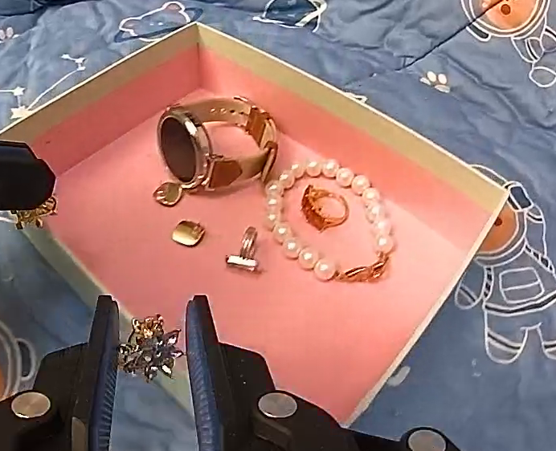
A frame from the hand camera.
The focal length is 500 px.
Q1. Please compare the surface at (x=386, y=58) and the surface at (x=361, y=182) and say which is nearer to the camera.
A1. the surface at (x=361, y=182)

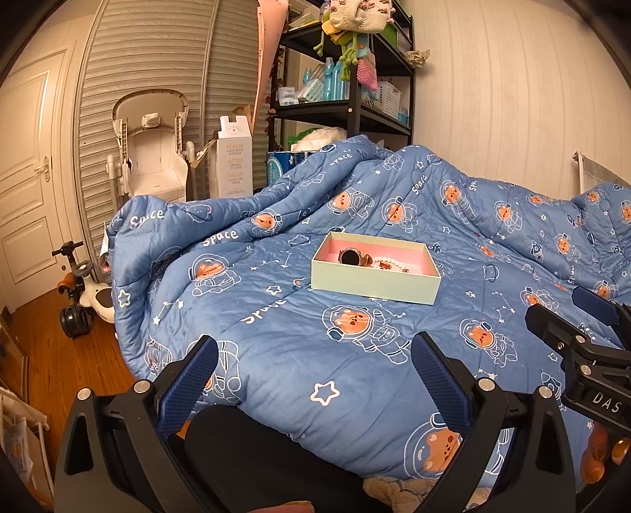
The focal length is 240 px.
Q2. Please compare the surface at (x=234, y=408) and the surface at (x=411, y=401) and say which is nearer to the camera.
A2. the surface at (x=411, y=401)

